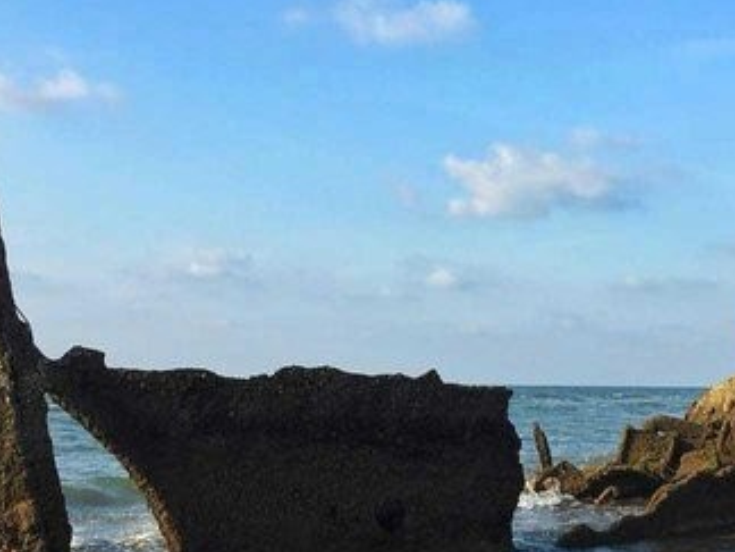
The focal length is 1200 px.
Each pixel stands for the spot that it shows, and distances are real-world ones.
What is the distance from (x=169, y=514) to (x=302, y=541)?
1.17 meters

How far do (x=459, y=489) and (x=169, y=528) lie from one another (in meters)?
2.80

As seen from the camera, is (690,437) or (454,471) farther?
(690,437)

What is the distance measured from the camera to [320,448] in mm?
10000

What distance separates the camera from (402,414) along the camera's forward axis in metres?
10.4

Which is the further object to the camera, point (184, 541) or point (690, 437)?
point (690, 437)

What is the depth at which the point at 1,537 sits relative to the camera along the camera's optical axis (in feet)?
27.2

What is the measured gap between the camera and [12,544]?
8291 millimetres

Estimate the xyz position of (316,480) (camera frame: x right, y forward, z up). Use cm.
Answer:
(-42, 997, -171)

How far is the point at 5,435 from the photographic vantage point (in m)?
8.32

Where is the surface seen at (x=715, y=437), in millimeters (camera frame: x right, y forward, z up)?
(5498, 18438, -2548)

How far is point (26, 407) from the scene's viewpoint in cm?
834

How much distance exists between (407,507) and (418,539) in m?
0.32

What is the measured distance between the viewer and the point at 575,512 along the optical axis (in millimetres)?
16055

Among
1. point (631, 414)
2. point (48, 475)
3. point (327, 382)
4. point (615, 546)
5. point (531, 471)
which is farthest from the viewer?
point (631, 414)

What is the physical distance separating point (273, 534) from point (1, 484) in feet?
7.67

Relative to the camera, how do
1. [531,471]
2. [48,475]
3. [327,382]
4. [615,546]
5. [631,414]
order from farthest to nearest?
[631,414], [531,471], [615,546], [327,382], [48,475]

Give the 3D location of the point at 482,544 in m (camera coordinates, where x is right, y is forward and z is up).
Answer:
(1.07, 11.04, -2.51)

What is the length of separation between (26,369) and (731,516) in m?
8.24

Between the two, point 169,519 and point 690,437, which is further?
point 690,437

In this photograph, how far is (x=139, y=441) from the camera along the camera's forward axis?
9.12m

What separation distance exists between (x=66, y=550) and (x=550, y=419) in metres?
45.4

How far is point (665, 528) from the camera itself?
1260 cm
